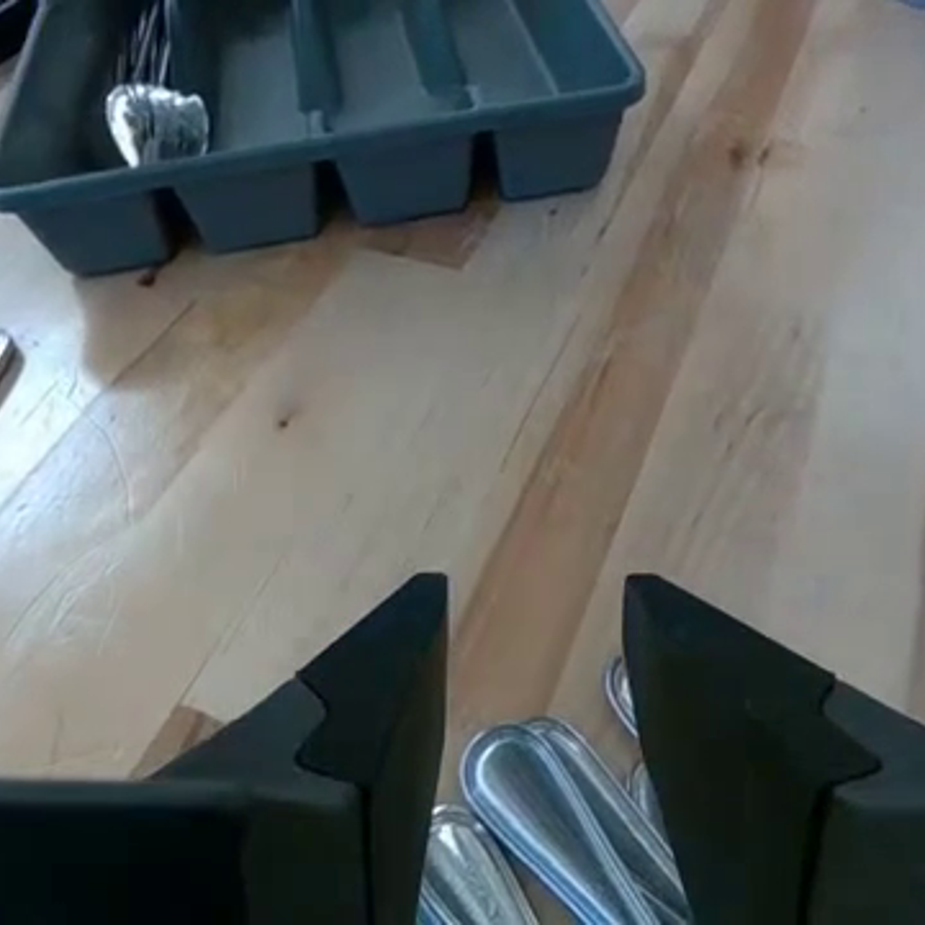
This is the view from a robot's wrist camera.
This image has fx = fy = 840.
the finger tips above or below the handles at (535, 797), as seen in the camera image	above
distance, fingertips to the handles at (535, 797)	9 cm
